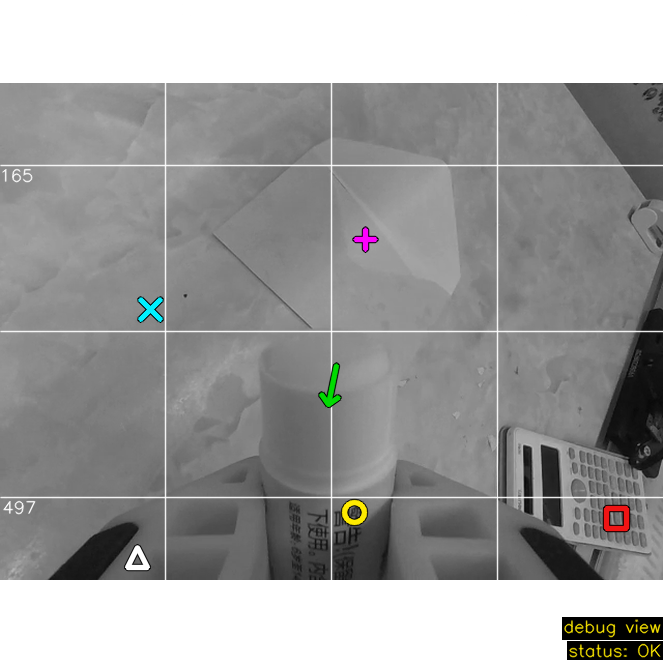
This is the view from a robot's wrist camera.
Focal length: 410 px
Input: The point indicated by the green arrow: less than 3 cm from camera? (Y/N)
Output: N.
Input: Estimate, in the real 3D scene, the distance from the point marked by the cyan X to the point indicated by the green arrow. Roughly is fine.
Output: approx 20 cm
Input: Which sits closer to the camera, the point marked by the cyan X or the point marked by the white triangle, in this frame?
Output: The point marked by the white triangle is the nearer one.
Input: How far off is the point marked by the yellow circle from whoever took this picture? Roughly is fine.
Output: It's 7 cm away.
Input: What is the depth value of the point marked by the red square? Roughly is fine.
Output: Somewhere near 34 cm.
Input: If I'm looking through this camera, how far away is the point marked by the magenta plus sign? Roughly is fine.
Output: The point marked by the magenta plus sign sits about 31 cm away.
